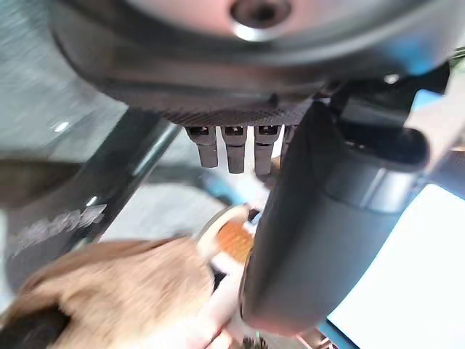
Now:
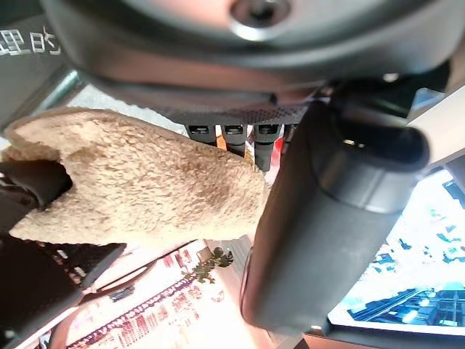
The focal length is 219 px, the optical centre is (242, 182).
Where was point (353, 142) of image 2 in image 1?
on the gripper
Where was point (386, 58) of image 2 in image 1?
on the gripper
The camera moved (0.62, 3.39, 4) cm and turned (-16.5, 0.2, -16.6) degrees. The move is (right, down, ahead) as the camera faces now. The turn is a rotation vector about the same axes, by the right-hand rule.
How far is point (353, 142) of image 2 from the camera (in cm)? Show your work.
Same point in image 1: it moves with the camera, so can't triangulate
Depth: about 7.1 cm
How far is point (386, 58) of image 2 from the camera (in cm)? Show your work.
Same point in image 1: it moves with the camera, so can't triangulate
Depth: about 6.7 cm
